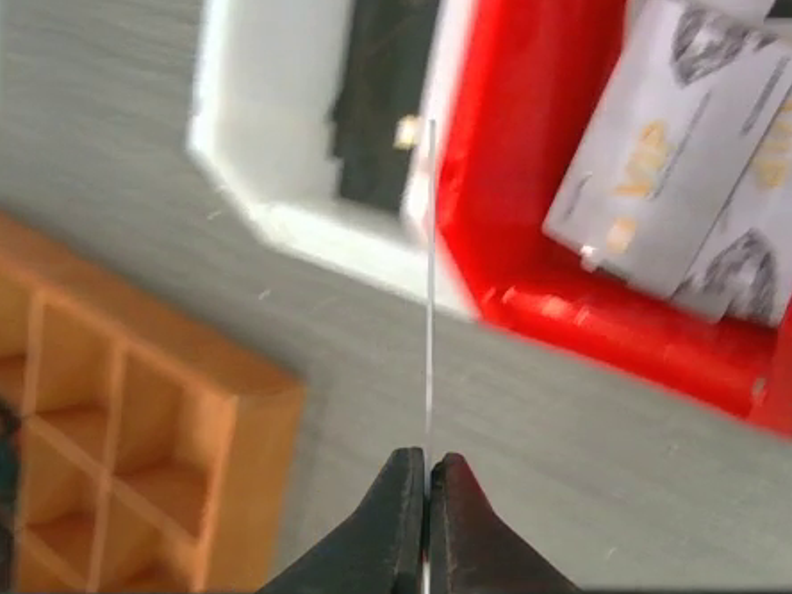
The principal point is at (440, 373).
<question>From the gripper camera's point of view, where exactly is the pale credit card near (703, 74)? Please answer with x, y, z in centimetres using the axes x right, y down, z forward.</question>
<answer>8.4, -9.6, 24.5</answer>
